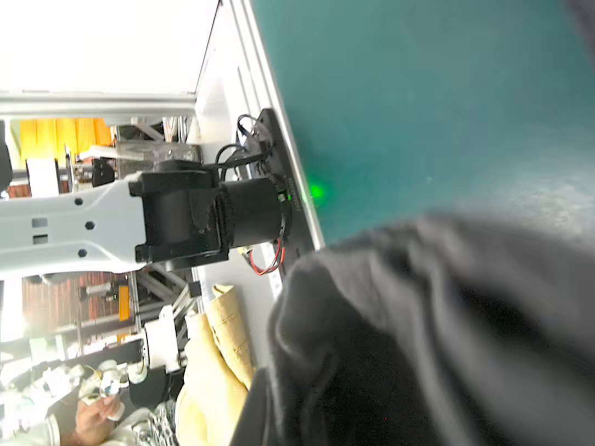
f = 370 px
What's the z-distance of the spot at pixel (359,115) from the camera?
Somewhere near 0.265 m.

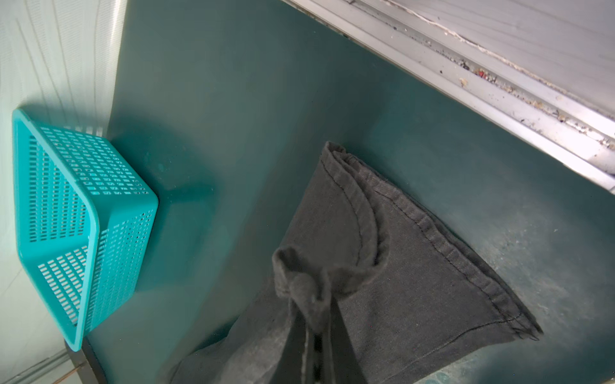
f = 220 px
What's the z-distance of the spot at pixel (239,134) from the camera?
Somewhere near 0.290 m.

